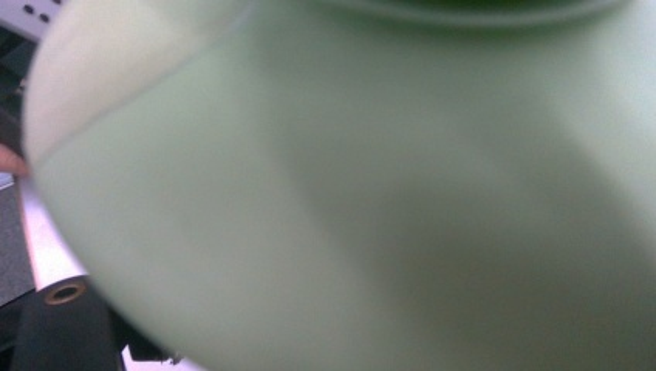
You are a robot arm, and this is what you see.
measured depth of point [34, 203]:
0.265 m
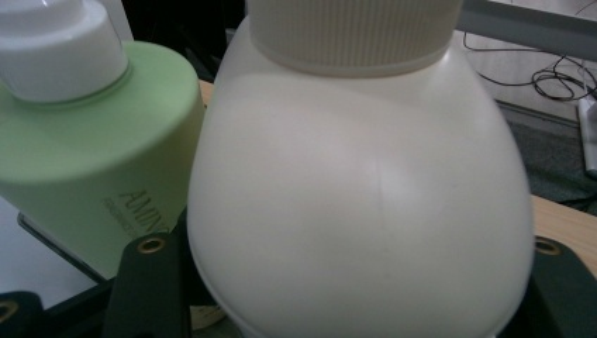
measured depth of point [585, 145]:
1.225 m
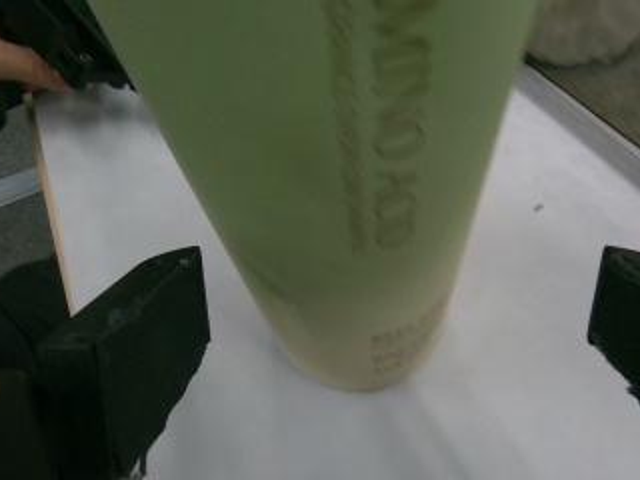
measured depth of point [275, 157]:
0.070 m
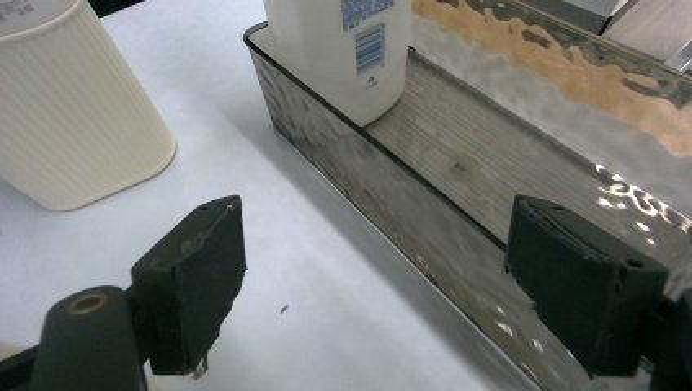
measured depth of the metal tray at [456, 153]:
0.254 m
